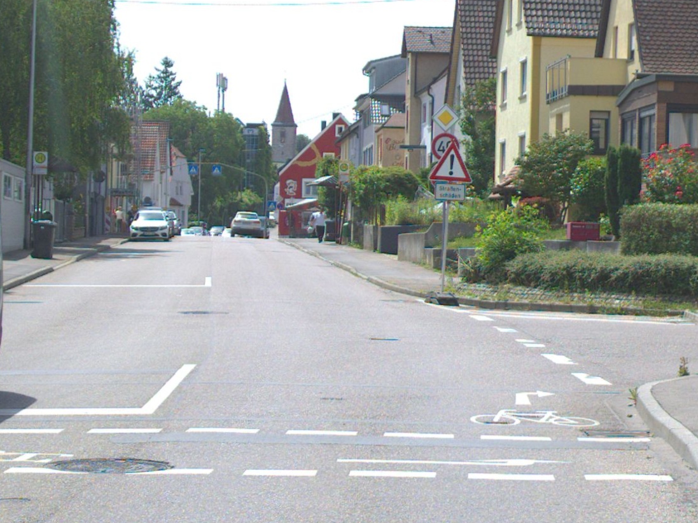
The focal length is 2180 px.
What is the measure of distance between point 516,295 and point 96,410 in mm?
22308

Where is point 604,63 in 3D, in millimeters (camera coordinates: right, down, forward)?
(7948, -6118, 67431)

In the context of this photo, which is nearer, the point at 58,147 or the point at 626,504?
the point at 626,504

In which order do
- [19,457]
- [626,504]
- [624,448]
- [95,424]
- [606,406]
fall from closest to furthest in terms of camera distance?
[626,504] → [19,457] → [624,448] → [95,424] → [606,406]

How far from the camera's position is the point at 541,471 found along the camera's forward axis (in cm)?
1400

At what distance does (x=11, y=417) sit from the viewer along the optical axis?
57.7 feet

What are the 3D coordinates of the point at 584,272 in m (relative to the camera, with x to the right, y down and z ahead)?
(4.16, 0.19, 38.34)

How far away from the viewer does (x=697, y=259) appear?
4270 cm

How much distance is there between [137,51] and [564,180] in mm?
17072

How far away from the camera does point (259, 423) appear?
16910 millimetres

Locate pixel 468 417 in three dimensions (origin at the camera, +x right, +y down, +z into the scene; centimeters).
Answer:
(98, 127, 1783)

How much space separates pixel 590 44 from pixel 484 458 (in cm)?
6601

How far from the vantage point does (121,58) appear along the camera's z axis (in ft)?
245

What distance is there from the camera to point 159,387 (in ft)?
67.7

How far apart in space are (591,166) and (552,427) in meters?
49.0

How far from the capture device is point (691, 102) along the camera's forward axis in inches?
2135

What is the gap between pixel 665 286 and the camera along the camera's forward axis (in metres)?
36.8

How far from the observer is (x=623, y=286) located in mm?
37748

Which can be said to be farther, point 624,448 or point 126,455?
point 624,448

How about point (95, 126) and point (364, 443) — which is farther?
point (95, 126)

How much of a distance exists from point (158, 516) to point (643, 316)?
2525 centimetres

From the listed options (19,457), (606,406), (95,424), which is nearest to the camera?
(19,457)

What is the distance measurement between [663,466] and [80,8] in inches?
2340
